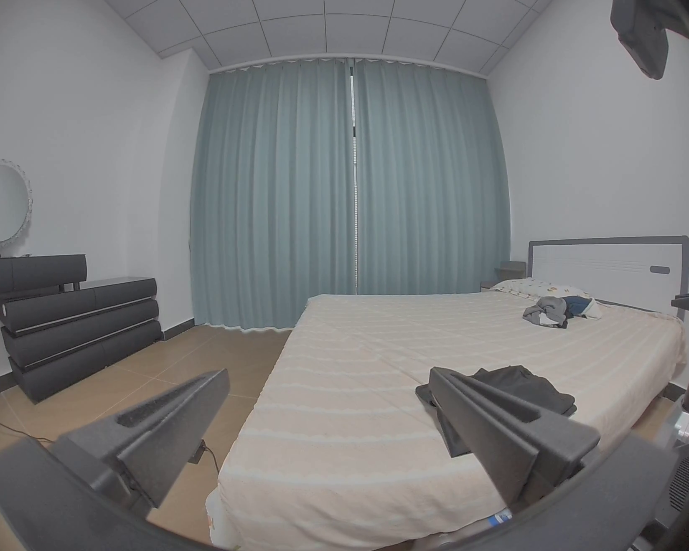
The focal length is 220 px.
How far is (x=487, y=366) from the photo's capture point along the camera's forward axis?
0.534 metres

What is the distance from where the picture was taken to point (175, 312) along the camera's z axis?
1644 mm

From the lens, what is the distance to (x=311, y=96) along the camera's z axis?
1.751 m

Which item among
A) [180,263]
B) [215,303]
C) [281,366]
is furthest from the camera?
[215,303]

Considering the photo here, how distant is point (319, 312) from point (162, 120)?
2205 mm

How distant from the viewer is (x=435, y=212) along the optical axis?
1912 millimetres

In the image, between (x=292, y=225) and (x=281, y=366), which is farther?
(x=292, y=225)

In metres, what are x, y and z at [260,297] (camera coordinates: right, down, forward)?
(-0.787, 0.212, 1.932)

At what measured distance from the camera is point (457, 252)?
1954 mm

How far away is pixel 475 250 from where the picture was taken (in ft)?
6.472

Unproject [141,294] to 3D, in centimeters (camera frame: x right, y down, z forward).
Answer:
(-159.3, 16.4, 127.8)

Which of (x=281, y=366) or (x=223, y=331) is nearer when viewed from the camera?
(x=281, y=366)

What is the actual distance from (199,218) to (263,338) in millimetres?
1334

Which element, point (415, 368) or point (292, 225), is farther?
point (292, 225)

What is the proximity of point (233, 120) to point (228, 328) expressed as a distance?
214.5 cm

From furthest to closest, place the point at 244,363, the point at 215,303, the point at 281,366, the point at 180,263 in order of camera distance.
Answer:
the point at 215,303 > the point at 180,263 > the point at 244,363 > the point at 281,366

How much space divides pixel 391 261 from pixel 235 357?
4.906ft

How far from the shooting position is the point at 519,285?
4.779ft

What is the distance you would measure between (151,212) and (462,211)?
281.5cm

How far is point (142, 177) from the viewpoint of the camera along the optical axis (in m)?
1.320

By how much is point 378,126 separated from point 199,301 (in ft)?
8.143

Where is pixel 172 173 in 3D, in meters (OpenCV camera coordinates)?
(-1.542, -0.919, 1.486)

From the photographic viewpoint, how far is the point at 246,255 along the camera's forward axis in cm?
189.0
